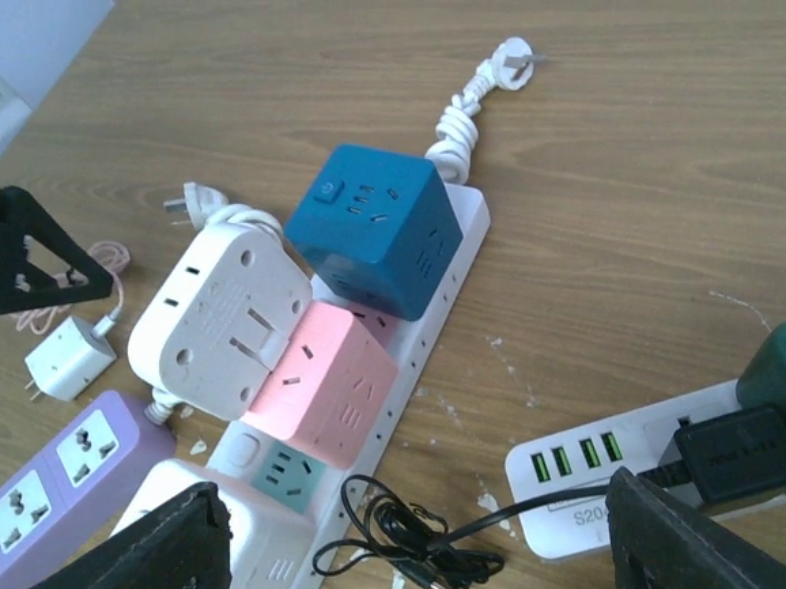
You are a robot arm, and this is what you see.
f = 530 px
[request] If I nudge the gripper to the left, will it move toward the purple power strip?
(A) No (B) Yes
[reply] B
[request] To get to the purple power strip, does the plug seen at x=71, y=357 need to travel up or down in the frame?
(A) up (B) down
[reply] B
[request] If the robot moves its gripper to the right, does the gripper move away from the plug?
(A) No (B) Yes
[reply] B
